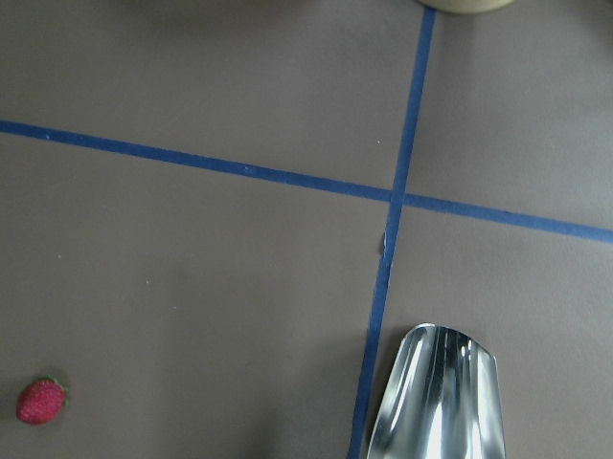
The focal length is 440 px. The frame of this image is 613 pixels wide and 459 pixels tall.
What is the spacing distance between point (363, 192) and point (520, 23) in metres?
0.19

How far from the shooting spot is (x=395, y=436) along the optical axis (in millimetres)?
332

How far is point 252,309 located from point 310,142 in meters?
0.14

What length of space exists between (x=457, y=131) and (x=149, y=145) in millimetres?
249

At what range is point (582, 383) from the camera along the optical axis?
1.130 feet

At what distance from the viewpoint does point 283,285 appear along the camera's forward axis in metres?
0.35

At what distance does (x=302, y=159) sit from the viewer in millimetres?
358

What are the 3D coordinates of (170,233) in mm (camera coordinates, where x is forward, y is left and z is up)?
(355, 110, -5)

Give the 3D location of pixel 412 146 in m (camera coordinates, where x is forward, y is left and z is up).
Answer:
(0.358, -0.084, 0.066)

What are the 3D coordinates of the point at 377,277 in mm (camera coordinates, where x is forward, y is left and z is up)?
(351, -56, -40)

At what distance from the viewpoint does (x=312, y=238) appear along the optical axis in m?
0.35

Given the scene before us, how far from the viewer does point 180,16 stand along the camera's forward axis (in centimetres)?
36.6

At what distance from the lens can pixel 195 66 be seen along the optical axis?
0.36 meters

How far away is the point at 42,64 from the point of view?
1.197 feet

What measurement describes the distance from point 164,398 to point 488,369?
0.25m

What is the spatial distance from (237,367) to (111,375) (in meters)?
0.10

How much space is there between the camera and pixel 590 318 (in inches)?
13.68

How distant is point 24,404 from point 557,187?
442 millimetres
